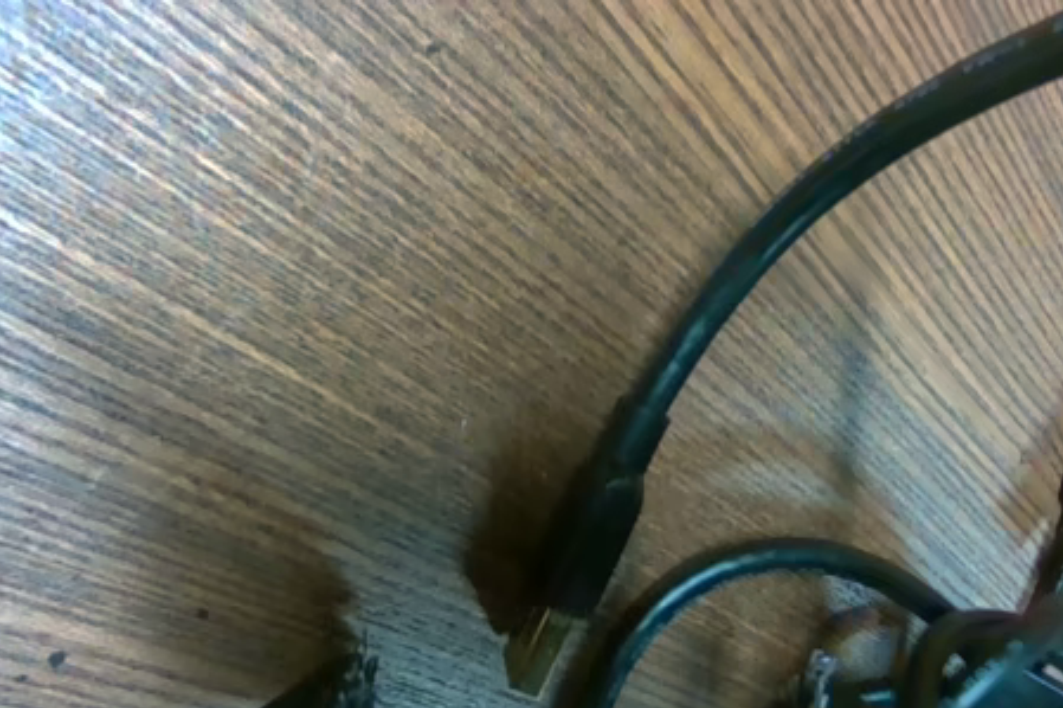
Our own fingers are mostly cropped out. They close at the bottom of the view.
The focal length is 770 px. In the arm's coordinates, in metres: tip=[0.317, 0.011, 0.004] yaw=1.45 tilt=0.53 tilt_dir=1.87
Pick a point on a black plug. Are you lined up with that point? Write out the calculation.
Black plug: at (595, 517)
Going straight down, the gripper lands at: (529, 641)
Gap right in the picture ≈ 0.009 m
Gap up in the picture ≈ 0.018 m
Picture right, in the arm's axes = (cos(yaw), sin(yaw)) = (cos(1.45), sin(1.45)) = (0.121, 0.993)
Picture up, in the arm's axes = (-sin(yaw), cos(yaw)) = (-0.993, 0.121)
Move = gap right × picture right + gap up × picture up = 0.009 × (0.121, 0.993) + 0.018 × (-0.993, 0.121) = (-0.017, 0.011) m
Target = tip + move = (0.317, 0.011) + (-0.017, 0.011) = (0.300, 0.022) m
Length of the move = √((-0.017)² + 0.011²) = 0.02025 m
Lined up (within 0.02 m)? 0.02025 ≥ 0.02, so no
